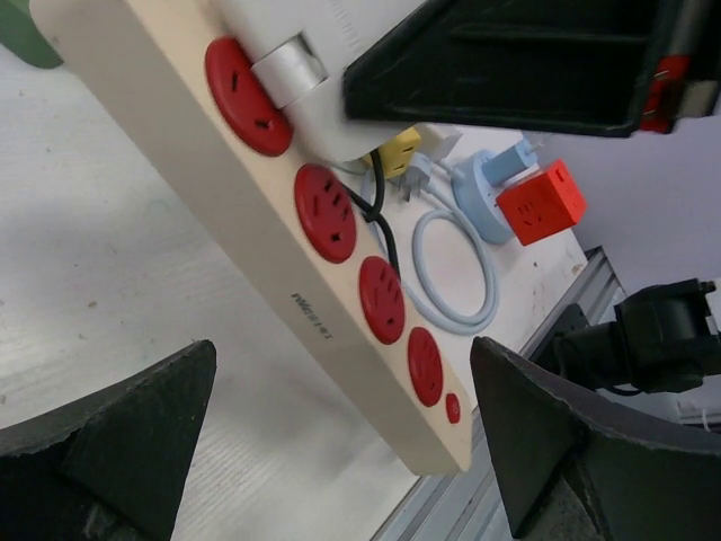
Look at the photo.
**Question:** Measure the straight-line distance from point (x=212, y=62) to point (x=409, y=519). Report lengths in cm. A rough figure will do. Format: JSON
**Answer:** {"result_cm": 27}

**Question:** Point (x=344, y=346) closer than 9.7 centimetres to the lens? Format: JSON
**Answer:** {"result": false}

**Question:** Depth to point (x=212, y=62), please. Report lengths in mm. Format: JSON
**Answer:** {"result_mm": 109}

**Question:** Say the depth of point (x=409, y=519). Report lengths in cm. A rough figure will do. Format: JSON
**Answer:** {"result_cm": 28}

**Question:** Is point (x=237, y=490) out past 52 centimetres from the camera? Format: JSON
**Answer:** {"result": false}

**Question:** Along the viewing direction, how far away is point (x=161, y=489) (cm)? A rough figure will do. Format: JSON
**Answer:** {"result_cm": 11}

